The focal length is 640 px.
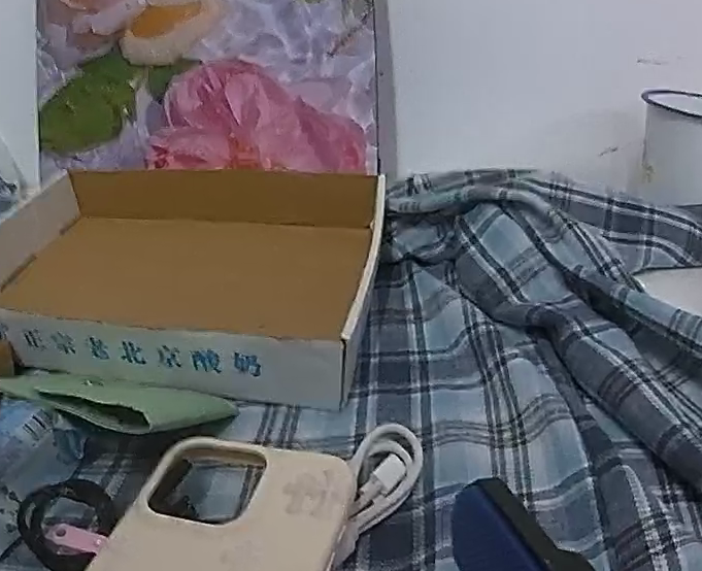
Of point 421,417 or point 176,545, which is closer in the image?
point 176,545

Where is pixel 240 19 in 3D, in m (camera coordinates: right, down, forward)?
(-0.076, -0.206, 0.454)

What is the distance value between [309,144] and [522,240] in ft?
0.61

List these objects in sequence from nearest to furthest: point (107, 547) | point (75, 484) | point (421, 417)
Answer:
point (107, 547) → point (75, 484) → point (421, 417)

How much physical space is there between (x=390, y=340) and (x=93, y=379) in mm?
153

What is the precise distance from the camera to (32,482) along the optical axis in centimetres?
21.6

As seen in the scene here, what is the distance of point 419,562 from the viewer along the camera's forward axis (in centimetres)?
20.2

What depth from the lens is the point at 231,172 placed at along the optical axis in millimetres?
429

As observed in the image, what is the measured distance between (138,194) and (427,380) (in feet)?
0.87

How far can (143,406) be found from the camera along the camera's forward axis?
0.23 metres

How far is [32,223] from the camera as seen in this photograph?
1.309 ft

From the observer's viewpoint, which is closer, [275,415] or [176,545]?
[176,545]

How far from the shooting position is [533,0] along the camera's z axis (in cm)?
50.1

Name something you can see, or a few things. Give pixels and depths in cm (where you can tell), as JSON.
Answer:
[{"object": "white cable", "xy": [390, 470]}, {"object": "white mug", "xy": [699, 165], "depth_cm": 41.0}, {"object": "floral panel", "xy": [209, 21], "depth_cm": 45.8}, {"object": "box", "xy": [184, 345], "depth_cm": 27.4}, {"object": "black ring", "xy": [60, 516]}]

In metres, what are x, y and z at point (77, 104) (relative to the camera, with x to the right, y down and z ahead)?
(-0.227, -0.158, 0.489)

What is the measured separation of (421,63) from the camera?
53.7 centimetres

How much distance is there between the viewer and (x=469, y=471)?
0.786 ft

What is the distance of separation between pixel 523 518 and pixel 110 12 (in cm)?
50.9
